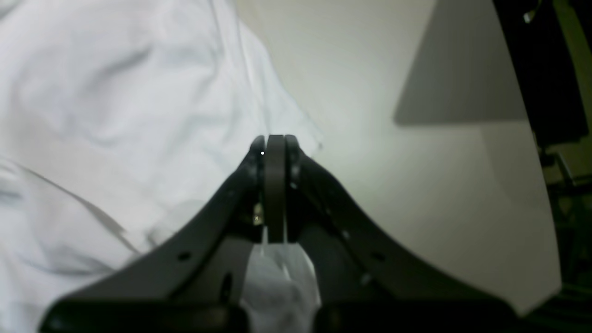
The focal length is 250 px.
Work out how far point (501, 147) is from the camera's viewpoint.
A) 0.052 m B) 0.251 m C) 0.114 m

B

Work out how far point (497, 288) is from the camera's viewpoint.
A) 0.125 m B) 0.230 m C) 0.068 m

B

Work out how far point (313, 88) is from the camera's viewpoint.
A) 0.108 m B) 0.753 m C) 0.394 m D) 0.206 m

D

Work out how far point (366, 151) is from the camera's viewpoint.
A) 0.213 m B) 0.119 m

A

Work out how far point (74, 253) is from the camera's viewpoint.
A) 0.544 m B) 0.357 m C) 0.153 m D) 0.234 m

C

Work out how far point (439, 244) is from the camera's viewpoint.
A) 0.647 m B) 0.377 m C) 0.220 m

C

